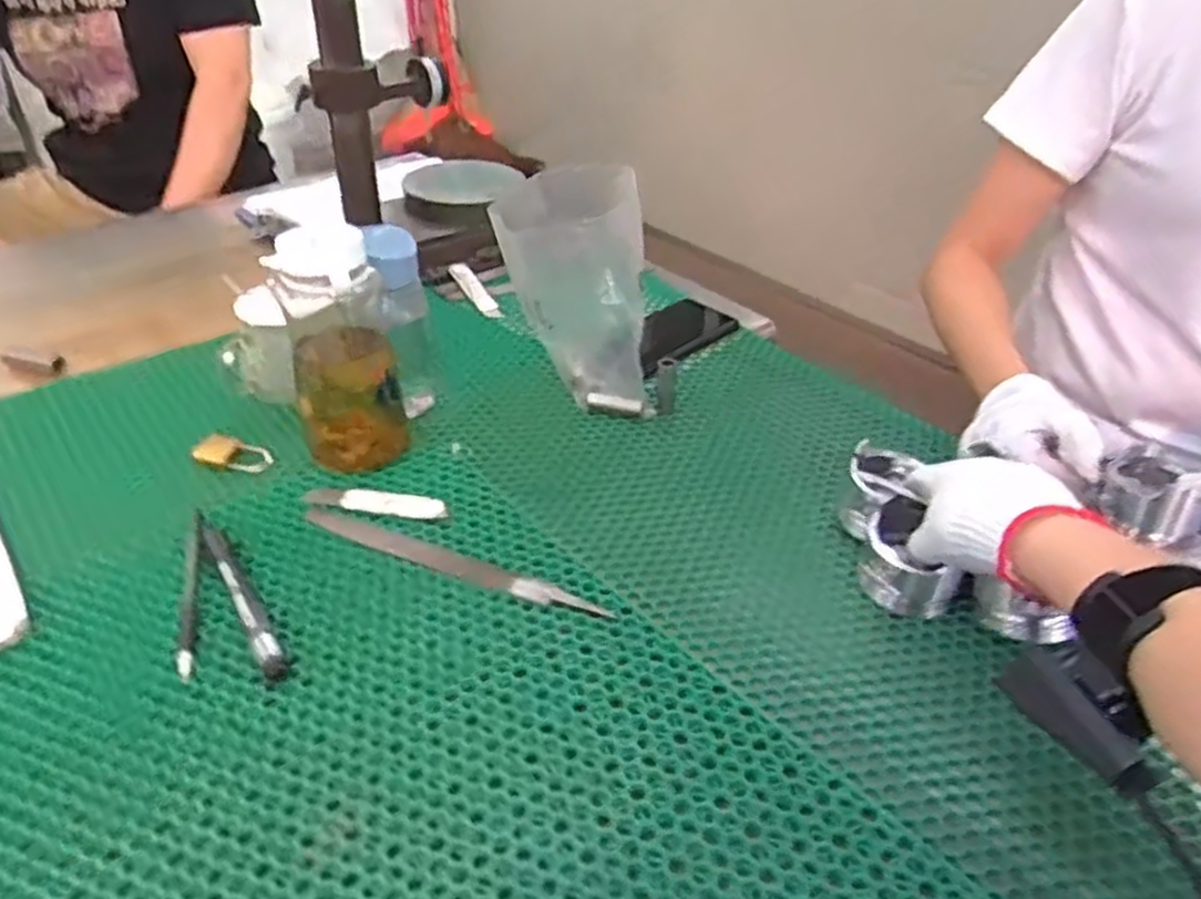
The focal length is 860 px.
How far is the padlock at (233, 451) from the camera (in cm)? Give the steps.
Opposite edges: (194, 445), (271, 465)
True span across the view ≈ 6.3 cm
Span in pixels = √((271 - 194)² + (465 - 445)²) = 80 px
Depth = focal length × true span / span in pixels = 860 × 6.3 / 80 = 67.7 cm
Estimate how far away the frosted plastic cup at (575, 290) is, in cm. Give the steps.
Opposite edges: (564, 165), (583, 410)
True span across the view ≈ 21.4 cm
Span in pixels = √((583 - 564)² + (410 - 165)²) = 246 px
Depth = focal length × true span / span in pixels = 860 × 21.4 / 246 = 74.8 cm
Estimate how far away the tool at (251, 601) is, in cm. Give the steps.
Opposite edges: (209, 523), (279, 679)
True span across the view ≈ 11.0 cm
Span in pixels = √((279 - 209)² + (679 - 523)²) = 171 px
Depth = focal length × true span / span in pixels = 860 × 11.0 / 171 = 55.3 cm
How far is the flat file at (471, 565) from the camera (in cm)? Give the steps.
Opposite edges: (305, 514), (612, 618)
True span across the view ≈ 22.2 cm
Span in pixels = √((612 - 305)² + (618 - 514)²) = 324 px
Depth = focal length × true span / span in pixels = 860 × 22.2 / 324 = 58.9 cm
